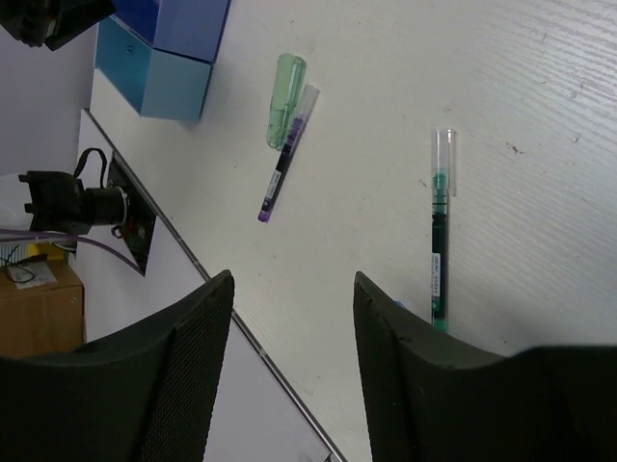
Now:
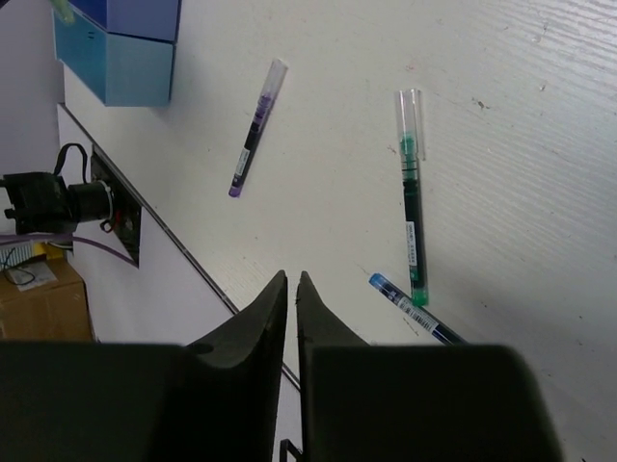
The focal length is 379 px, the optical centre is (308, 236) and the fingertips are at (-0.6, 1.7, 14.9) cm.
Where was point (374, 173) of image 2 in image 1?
[403, 204]
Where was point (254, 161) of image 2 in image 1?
[284, 183]
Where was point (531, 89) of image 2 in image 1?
[565, 139]
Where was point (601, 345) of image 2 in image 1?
out of view
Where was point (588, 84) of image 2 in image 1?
out of view
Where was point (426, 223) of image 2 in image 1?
[451, 256]
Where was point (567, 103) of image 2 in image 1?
[599, 155]
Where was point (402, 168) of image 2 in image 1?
[432, 202]
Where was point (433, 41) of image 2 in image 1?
[472, 87]
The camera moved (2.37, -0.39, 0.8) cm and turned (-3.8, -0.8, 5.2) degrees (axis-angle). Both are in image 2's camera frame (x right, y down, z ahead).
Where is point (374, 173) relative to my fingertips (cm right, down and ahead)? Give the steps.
Match in image 1: (403, 204)
Lens distortion: small
Corrected for the turn = (403, 204) rotated by (3.8, 0.8, -5.2) degrees = (405, 170)
Disparity in x = 405 - 374 = 31 px
Pixels from centre = 405 - 308 = 97 px
Depth = (focal length * move right - pixels from centre * move ahead) / disparity = (379 * 2.37 - 97 * 0.8) / 31 = (898.23 - 77.6) / 31 = 820.63 / 31 = 26.5 cm
Right of the camera = (x - centre x) * depth / focal length = (374 - 308) * 26.5 / 379 = 4.6 cm
Down from the camera = (y - centre y) * depth / focal length = (173 - 236) * 26.5 / 379 = -4.4 cm
Offset = (right, down, depth) - fingertips = (4.6, -4.4, 26.5) - (-0.6, 1.7, 14.9) = (5.2, -6.1, 11.6) cm
Is that point where the fingertips would close? no
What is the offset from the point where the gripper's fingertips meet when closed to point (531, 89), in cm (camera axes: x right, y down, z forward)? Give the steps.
Match in image 1: (565, 139)
Lens distortion: small
Corrected for the turn = (565, 139) rotated by (3.8, 0.8, -5.2) degrees = (567, 87)
Disparity in x = 567 - 531 = 36 px
Pixels from centre = 567 - 308 = 259 px
Depth = (focal length * move right - pixels from centre * move ahead) / disparity = (379 * 2.37 - 259 * 0.8) / 36 = (898.23 - 207.2) / 36 = 691.03 / 36 = 19.2 cm
Right of the camera ~ 11.5 cm
Down from the camera ~ -7.6 cm
Offset = (right, down, depth) - fingertips = (11.5, -7.6, 19.2) - (-0.6, 1.7, 14.9) = (12.1, -9.3, 4.3) cm
Is that point where the fingertips would close? no
